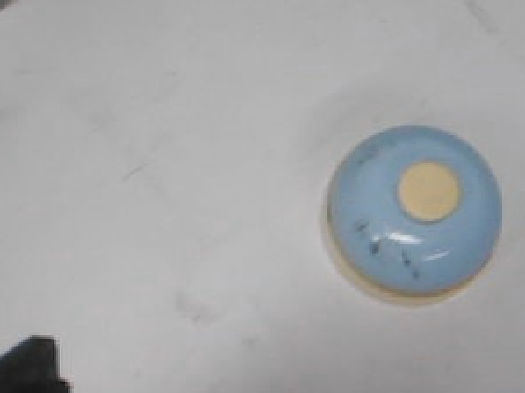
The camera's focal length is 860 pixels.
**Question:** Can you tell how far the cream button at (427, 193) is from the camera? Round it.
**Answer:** 27cm.

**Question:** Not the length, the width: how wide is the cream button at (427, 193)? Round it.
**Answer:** 2cm.

